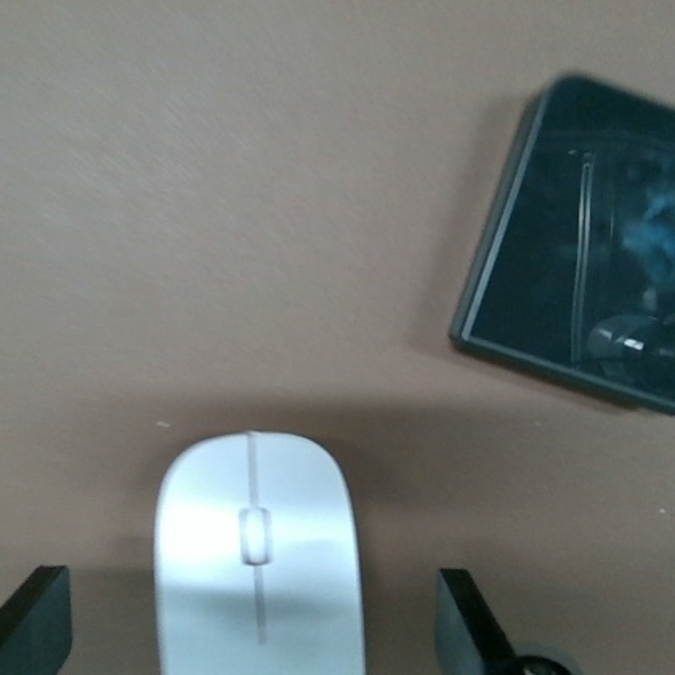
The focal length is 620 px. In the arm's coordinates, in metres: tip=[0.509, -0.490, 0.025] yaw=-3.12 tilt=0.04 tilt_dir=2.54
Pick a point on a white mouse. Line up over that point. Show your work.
White mouse: at (258, 582)
Spot straight below the gripper: (254, 583)
Offset right in the image ≈ 0.001 m
Offset up in the image ≈ 0.001 m
Image right, in the arm's axes = (cos(yaw), sin(yaw)) = (cos(-3.12), sin(-3.12)) = (-1.000, -0.022)
Image up, in the arm's axes = (-sin(yaw), cos(yaw)) = (0.022, -1.000)
Move = offset right * image right + offset up * image up = 0.001 * (-1.000, -0.022) + 0.001 * (0.022, -1.000) = (-0.001, -0.001) m
Target = tip + move = (0.509, -0.490) + (-0.001, -0.001) = (0.508, -0.491) m
Length of the move = sqrt((-0.001)^2 + (-0.001)^2) = 0.001 m
Lined up already (within 0.02 m)? 0.001 < 0.02, so yes
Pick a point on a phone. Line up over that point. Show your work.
Phone: at (614, 265)
Spot straight below the gripper: (254, 583)
Offset right in the image ≈ 0.101 m
Offset up in the image ≈ 0.082 m
Image right, in the arm's axes = (cos(yaw), sin(yaw)) = (cos(-3.12), sin(-3.12)) = (-1.000, -0.022)
Image up, in the arm's axes = (-sin(yaw), cos(yaw)) = (0.022, -1.000)
Move = offset right * image right + offset up * image up = 0.101 * (-1.000, -0.022) + 0.082 * (0.022, -1.000) = (-0.099, -0.084) m
Target = tip + move = (0.509, -0.490) + (-0.099, -0.084) = (0.410, -0.574) m
Length of the move = sqrt((-0.099)^2 + (-0.084)^2) = 0.130 m
Lined up already (within 0.02 m)? 0.130 >= 0.02, so no
